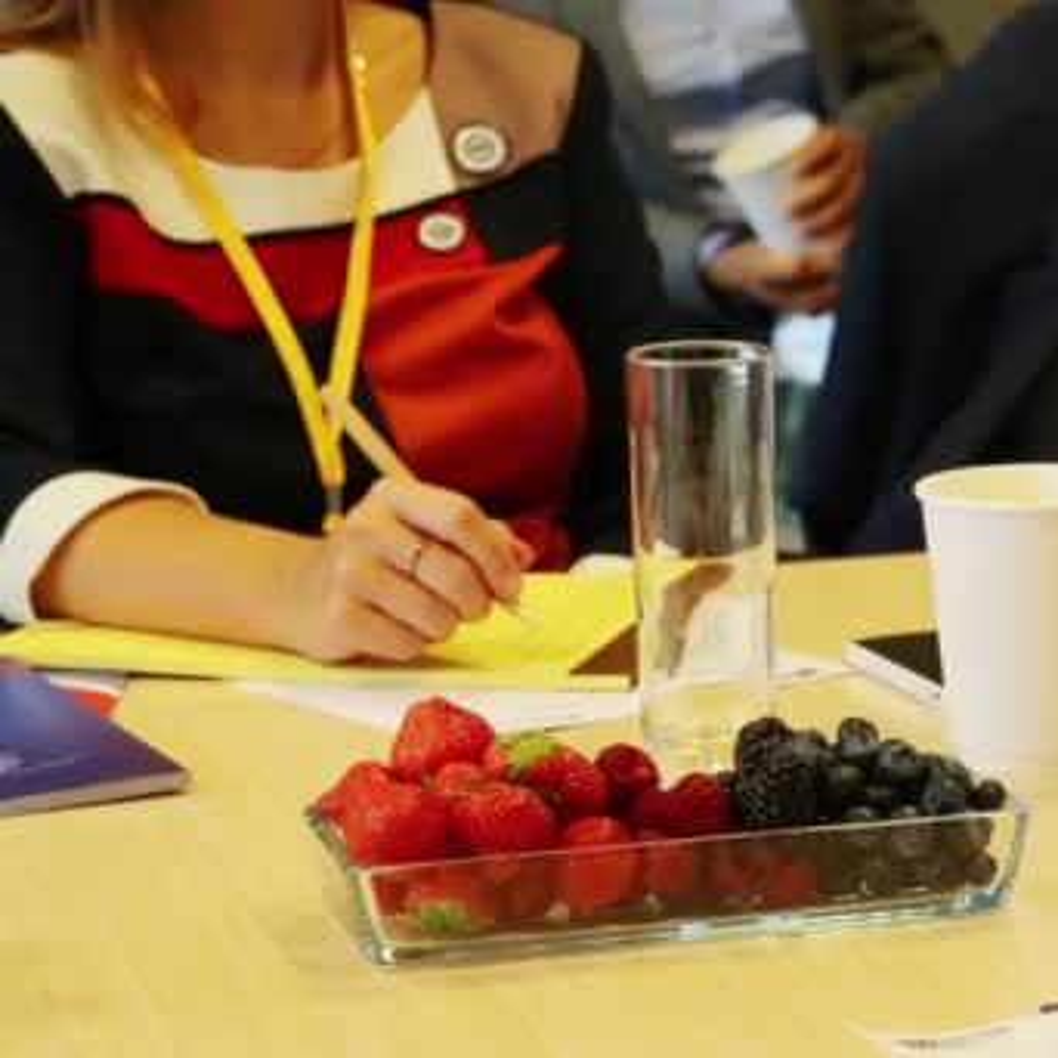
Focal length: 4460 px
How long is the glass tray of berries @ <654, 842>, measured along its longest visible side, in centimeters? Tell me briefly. My estimate is 20 cm.
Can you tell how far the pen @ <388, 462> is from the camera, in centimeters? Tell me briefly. That's 166 cm.
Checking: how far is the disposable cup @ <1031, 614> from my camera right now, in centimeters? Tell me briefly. The camera is 140 cm from the disposable cup @ <1031, 614>.
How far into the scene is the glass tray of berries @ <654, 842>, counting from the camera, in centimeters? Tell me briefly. It's about 125 cm away.
